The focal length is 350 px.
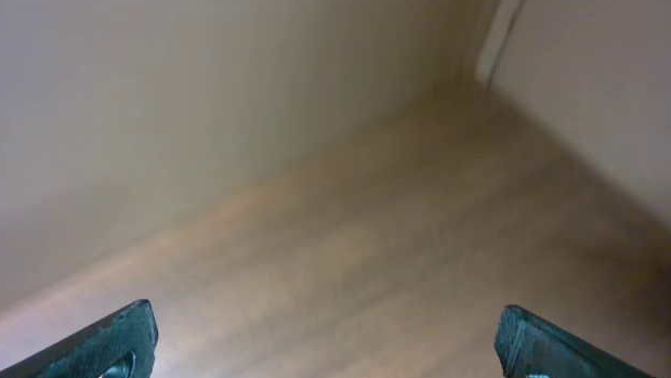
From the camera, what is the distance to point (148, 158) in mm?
404

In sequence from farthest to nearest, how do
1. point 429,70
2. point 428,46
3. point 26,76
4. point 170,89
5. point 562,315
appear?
point 429,70, point 428,46, point 562,315, point 170,89, point 26,76

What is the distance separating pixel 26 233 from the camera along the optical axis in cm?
39.6

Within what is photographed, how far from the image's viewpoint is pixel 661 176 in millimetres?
437

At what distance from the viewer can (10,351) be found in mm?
441

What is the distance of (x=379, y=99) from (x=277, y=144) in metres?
0.171

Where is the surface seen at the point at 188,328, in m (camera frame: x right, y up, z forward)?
(-0.183, -0.174, 0.433)

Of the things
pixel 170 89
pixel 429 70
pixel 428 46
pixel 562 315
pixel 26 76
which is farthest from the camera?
pixel 429 70

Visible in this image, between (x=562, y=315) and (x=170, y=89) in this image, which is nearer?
(x=170, y=89)

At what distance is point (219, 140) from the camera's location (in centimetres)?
43.6

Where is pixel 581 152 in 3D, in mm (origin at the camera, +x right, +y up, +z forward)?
(354, 53, 504)

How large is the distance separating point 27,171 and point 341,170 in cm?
36.8

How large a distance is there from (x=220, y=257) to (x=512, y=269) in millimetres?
379

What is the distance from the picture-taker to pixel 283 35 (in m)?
0.371

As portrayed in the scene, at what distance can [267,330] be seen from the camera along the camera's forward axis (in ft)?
1.389

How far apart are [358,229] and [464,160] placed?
0.625 ft

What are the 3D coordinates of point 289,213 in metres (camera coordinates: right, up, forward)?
(-0.066, -0.036, 0.503)

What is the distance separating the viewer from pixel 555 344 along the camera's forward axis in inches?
2.83

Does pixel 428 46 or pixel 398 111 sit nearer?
pixel 428 46

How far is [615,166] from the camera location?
477 mm

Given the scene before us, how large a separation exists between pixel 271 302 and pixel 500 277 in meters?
0.285

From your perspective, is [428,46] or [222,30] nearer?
[222,30]

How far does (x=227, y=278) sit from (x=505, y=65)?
512 mm
